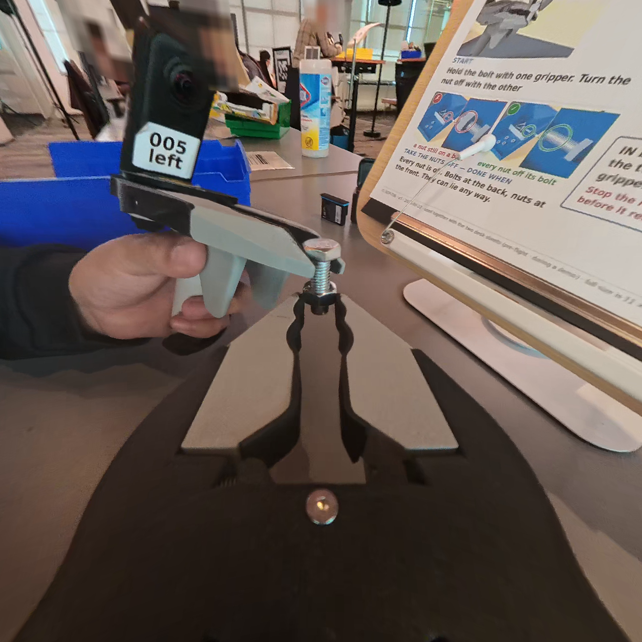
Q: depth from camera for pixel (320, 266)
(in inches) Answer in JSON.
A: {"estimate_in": 4.9}
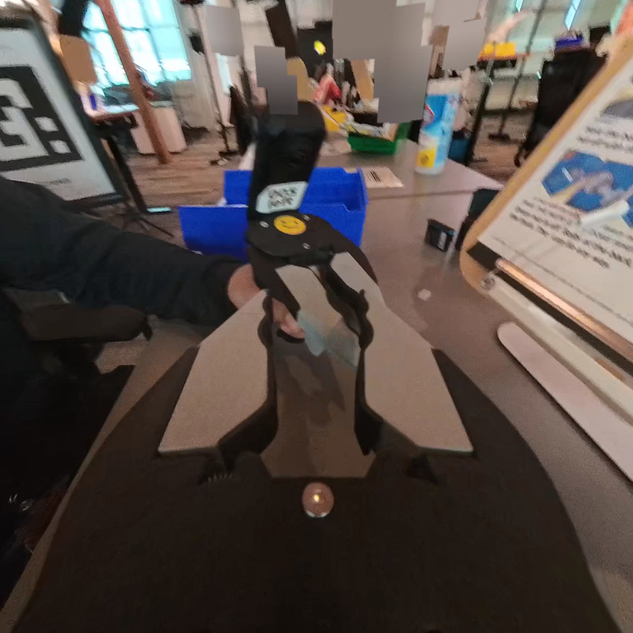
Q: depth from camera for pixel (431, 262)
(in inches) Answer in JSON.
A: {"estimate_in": 17.4}
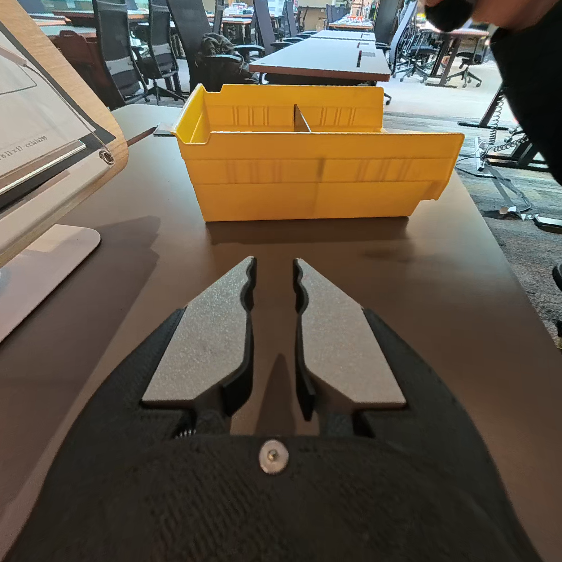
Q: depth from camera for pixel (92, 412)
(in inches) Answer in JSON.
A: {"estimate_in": 2.4}
